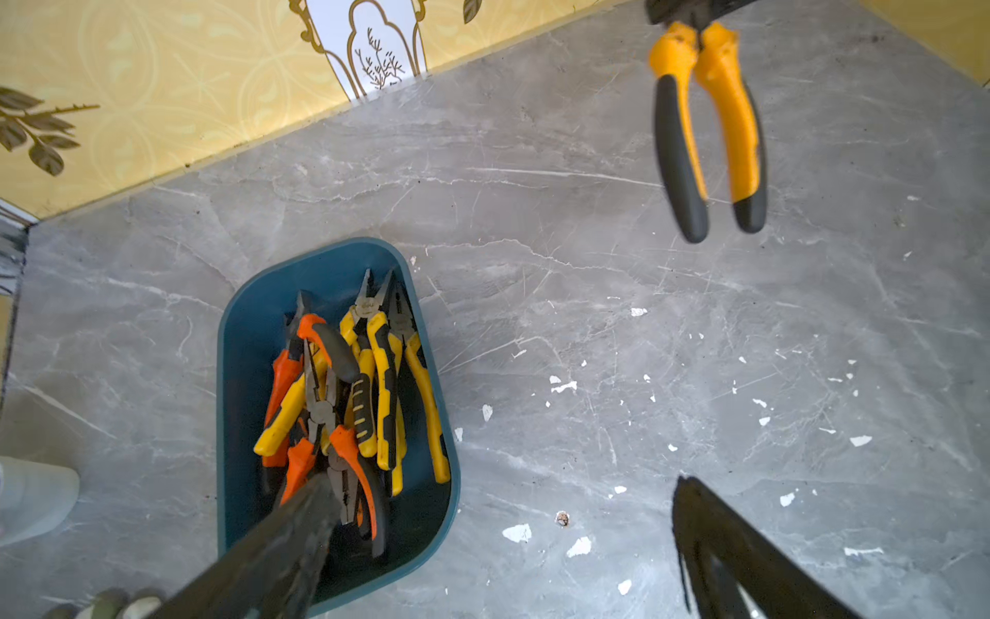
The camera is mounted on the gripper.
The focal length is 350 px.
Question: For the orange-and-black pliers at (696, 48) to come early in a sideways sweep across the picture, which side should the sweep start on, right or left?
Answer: right

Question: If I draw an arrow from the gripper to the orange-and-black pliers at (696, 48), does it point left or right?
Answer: right

